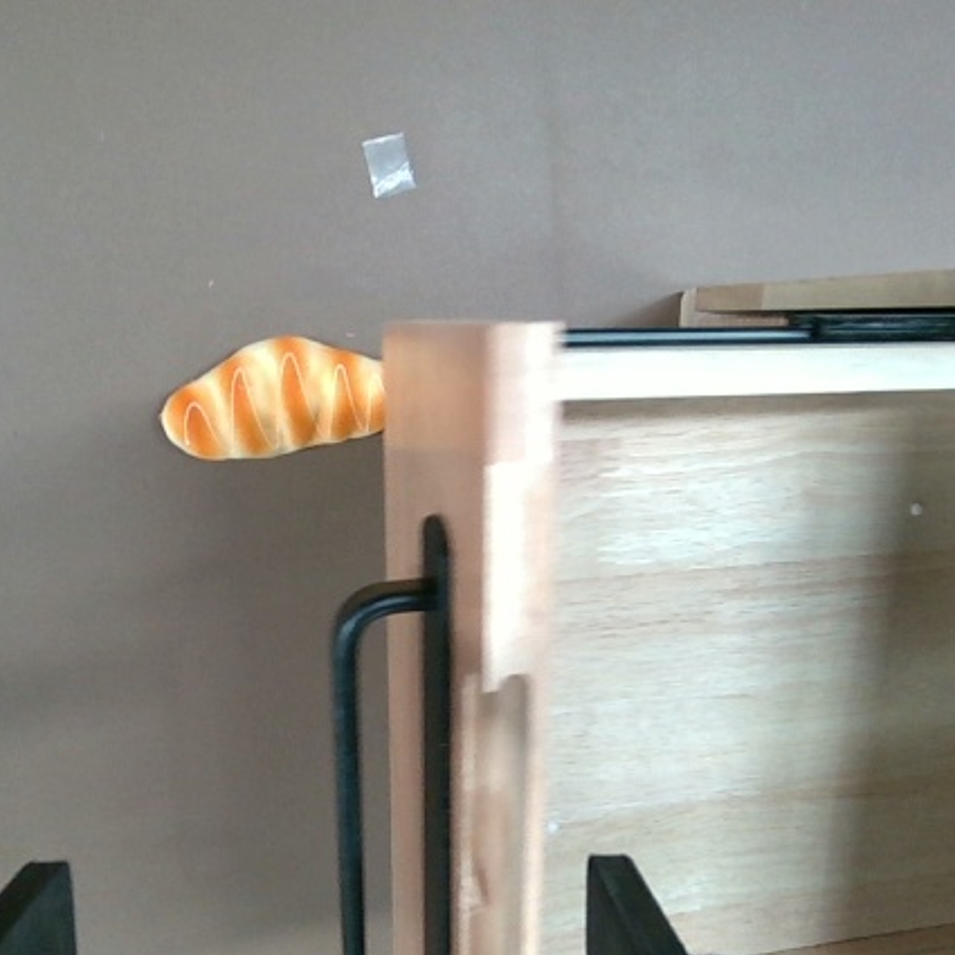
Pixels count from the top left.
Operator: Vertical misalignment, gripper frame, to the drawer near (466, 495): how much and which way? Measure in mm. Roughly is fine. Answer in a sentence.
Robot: It's 55 mm up.
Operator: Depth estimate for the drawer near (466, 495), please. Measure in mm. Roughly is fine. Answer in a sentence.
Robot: I'd say 233 mm.
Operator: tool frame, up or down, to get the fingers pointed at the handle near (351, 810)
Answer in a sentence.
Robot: It's down.
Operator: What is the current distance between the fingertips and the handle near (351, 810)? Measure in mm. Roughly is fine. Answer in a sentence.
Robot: That's about 122 mm.
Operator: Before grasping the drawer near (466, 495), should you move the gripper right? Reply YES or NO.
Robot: YES
